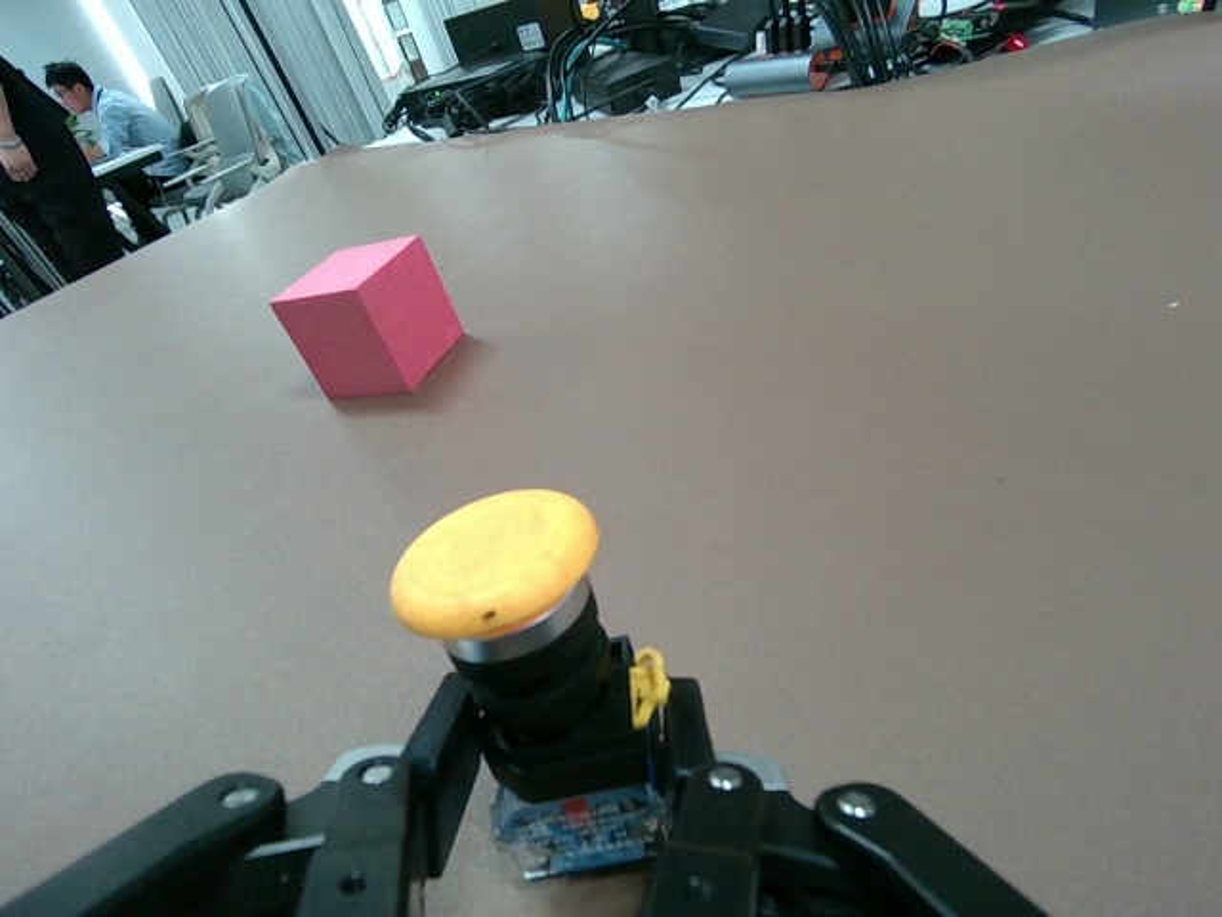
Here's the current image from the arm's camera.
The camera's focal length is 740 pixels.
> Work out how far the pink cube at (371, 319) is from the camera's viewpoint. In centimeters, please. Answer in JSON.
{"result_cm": 34.9}
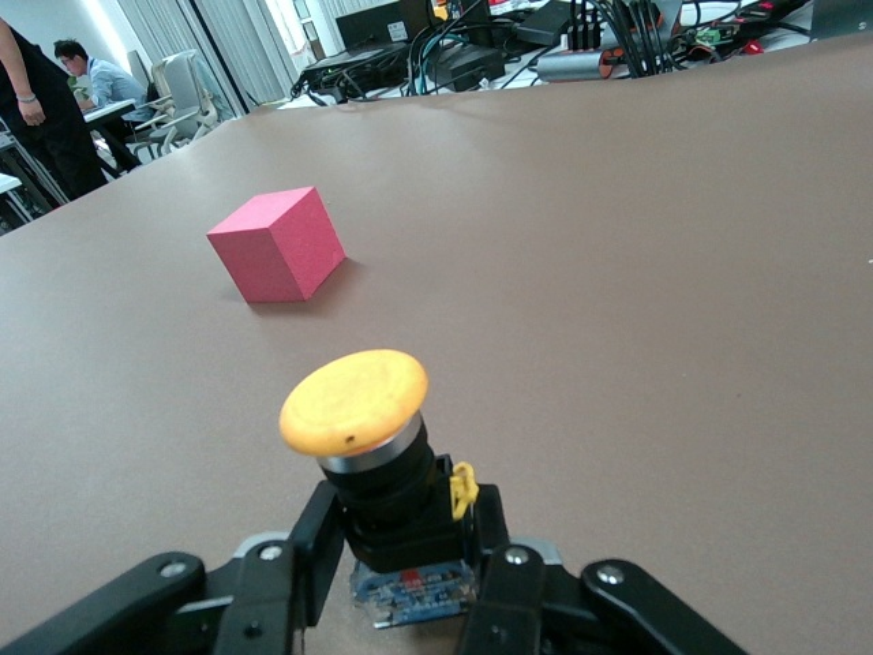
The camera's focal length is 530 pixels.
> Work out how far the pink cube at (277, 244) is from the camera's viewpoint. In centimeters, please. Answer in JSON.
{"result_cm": 34.3}
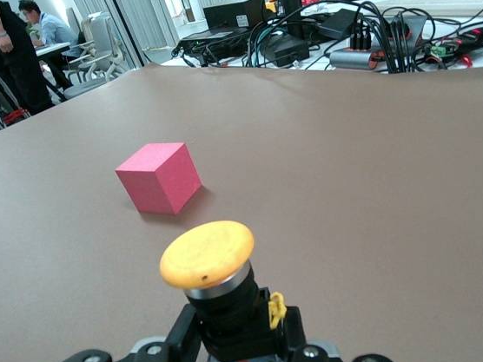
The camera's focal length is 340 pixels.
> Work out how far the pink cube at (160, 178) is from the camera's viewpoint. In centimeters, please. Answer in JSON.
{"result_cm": 35.0}
